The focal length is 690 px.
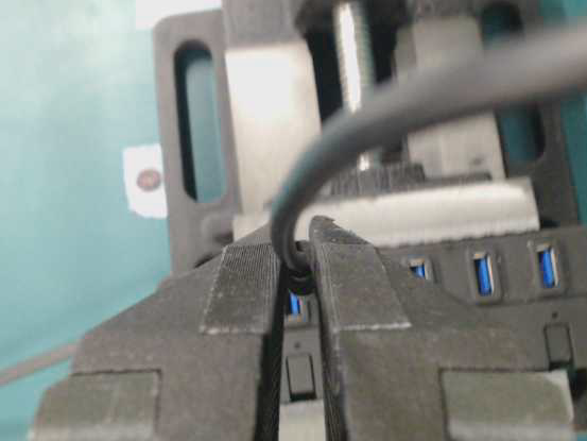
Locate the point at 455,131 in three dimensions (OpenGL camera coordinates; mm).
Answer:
(61, 33, -258)

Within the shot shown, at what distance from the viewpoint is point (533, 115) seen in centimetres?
28.6

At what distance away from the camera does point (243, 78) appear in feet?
0.87

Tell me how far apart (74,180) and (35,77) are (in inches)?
1.95

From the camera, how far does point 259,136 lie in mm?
260

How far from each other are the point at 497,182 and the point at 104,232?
158mm

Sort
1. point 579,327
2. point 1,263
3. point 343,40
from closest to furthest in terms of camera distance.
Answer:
1. point 579,327
2. point 343,40
3. point 1,263

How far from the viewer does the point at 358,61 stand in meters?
0.25

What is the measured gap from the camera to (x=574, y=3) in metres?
0.29

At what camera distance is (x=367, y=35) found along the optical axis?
25.3 centimetres

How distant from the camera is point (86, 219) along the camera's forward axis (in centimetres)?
28.8

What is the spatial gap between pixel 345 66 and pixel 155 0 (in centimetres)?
10.2

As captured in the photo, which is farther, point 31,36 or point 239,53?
point 31,36

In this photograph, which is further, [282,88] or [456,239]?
[282,88]

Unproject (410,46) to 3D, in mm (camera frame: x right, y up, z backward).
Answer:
(45, 67, -264)

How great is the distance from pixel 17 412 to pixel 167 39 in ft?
0.54

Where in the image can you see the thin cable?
(411,94)

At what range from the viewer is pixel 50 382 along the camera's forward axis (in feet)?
0.91
